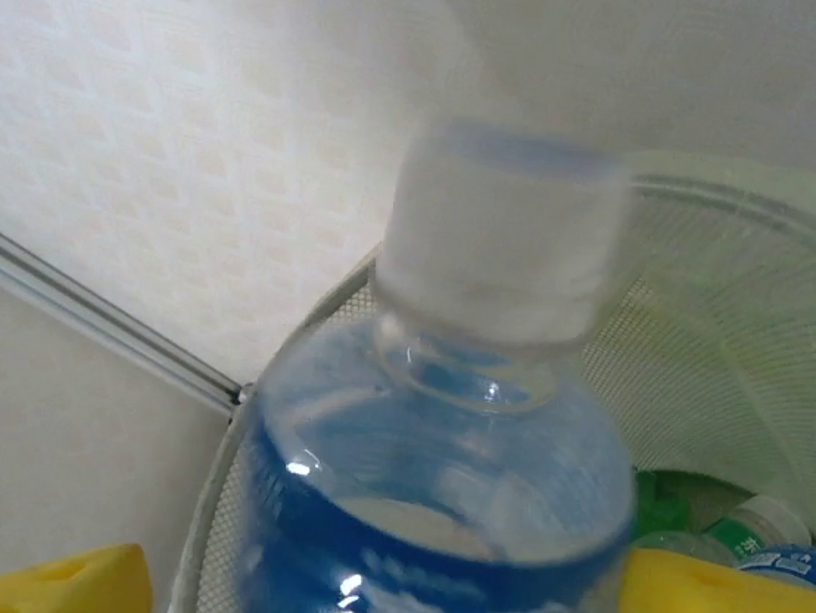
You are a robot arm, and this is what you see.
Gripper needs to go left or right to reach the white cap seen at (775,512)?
right
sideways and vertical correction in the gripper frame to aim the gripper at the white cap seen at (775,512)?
right by 0.224 m, down by 0.148 m
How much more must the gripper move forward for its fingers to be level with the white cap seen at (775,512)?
approx. 0.195 m
